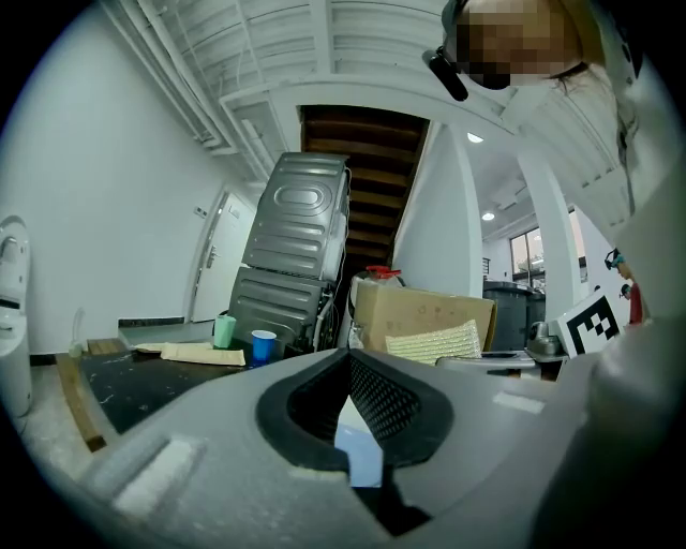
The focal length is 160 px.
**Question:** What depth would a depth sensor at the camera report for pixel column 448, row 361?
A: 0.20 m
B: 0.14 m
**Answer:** B

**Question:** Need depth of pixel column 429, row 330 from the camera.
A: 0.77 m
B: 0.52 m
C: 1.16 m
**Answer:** B

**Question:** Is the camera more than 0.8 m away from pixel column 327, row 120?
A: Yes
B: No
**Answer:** A

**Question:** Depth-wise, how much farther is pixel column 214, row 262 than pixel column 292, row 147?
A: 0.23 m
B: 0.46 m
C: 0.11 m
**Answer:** B

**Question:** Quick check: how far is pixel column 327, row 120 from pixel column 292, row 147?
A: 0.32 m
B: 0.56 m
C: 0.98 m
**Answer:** B

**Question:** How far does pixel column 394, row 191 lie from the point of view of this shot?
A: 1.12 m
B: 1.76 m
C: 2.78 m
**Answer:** B

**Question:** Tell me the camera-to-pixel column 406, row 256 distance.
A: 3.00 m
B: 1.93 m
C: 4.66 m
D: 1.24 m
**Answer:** B

